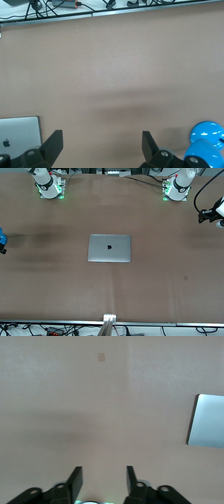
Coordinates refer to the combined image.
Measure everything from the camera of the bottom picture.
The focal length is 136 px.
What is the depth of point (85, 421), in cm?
54.9
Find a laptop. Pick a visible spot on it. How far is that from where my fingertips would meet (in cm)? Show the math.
Where the fingertips would meet: pixel (104, 472), depth ≈ 16.4 cm
Laptop: pixel (208, 421), depth ≈ 53.6 cm
Forward = object depth - fingertip depth = 53.6 - 16.4 = 37.2 cm
Right of the fingertips ≈ 39.1 cm
Down from the fingertips ≈ -6.1 cm
Total distance = √(forward² + right² + down²) = √(37.2² + 39.1² + (-6.1)²) = 54.3 cm
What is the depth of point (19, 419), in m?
0.550
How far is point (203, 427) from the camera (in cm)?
54.2
